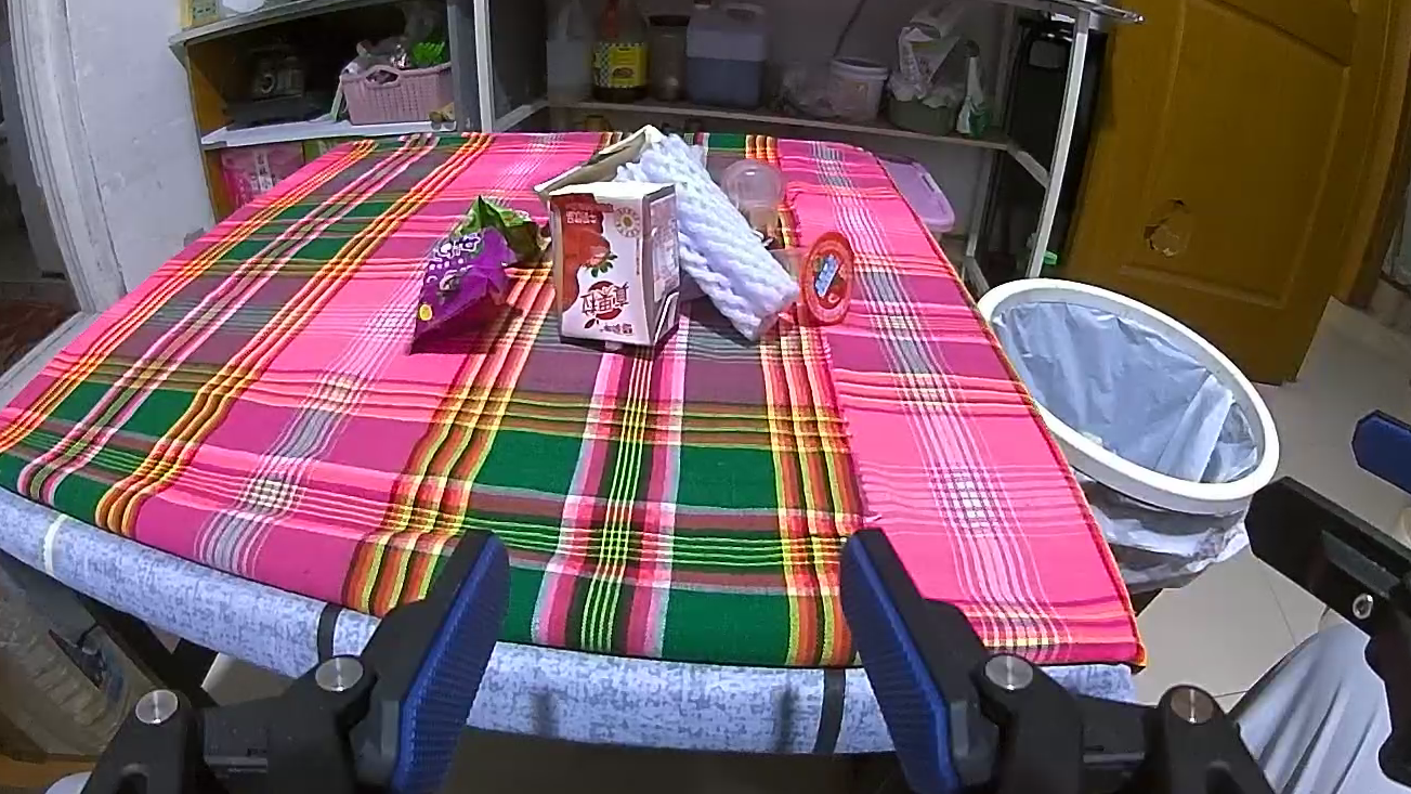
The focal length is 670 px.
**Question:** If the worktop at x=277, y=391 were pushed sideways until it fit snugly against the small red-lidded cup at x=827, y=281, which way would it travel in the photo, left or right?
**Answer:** right

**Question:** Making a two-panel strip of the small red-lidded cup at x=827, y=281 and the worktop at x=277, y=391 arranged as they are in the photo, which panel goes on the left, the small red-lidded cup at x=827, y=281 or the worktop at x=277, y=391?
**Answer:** the worktop

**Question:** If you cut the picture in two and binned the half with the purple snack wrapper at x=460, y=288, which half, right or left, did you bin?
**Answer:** left

